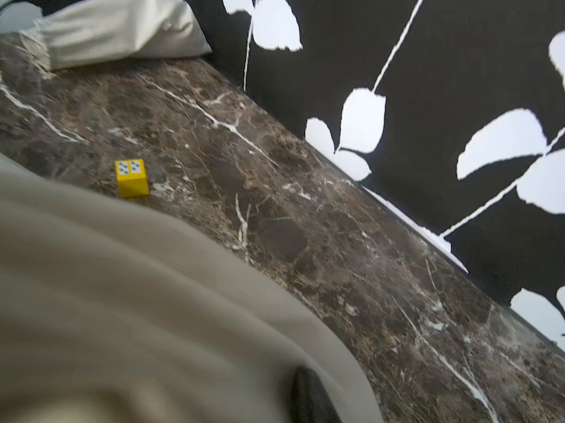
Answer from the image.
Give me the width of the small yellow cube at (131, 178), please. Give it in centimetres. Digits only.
3.1
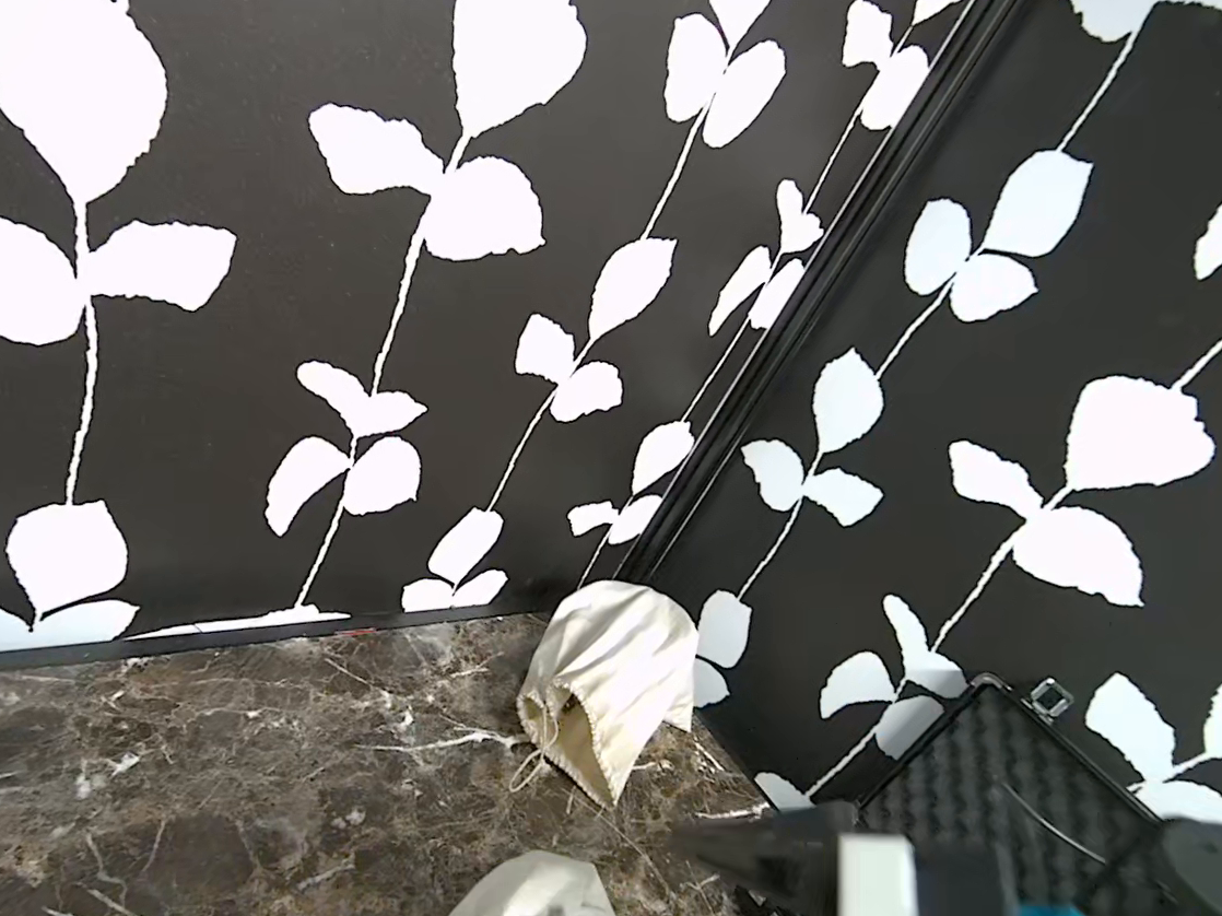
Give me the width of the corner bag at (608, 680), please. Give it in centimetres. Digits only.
14.8
